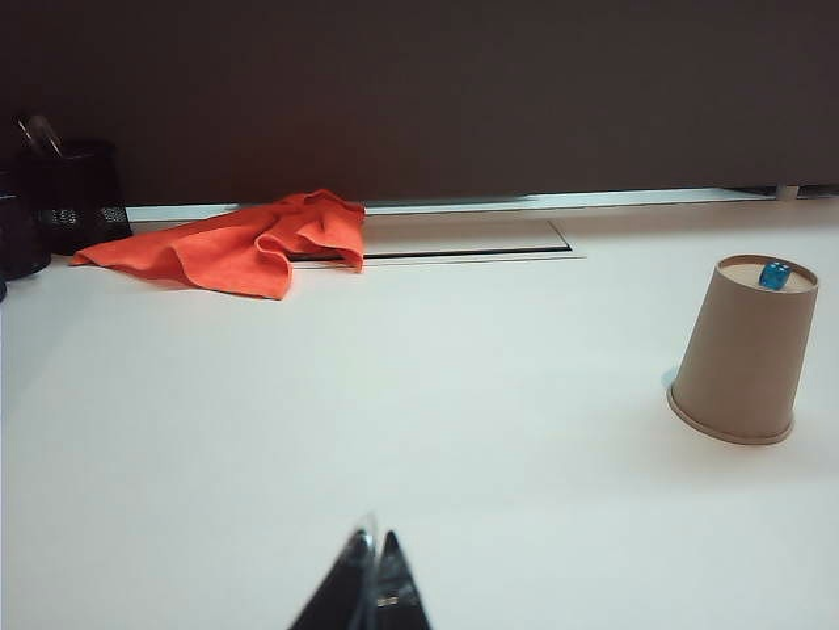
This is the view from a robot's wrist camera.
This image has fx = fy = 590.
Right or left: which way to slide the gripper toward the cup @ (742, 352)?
Right.
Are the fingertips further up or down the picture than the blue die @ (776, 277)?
Down.
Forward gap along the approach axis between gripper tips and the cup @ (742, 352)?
22 centimetres.
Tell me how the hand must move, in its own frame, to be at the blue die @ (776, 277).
20 centimetres to the right, then 6 centimetres down, then 23 centimetres forward.
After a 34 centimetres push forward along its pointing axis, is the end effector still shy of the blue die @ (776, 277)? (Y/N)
N.
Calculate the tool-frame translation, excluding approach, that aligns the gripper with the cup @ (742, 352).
18 centimetres to the right, then 10 centimetres down.
